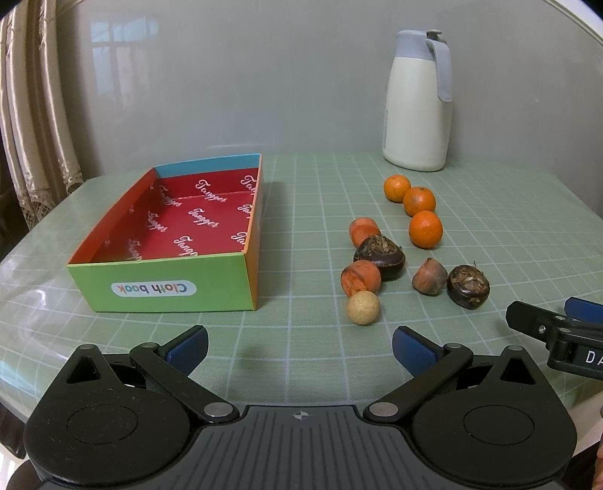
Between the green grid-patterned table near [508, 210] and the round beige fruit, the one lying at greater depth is the green grid-patterned table.
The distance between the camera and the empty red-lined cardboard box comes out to 0.191 m.
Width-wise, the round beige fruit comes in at 0.025 m.
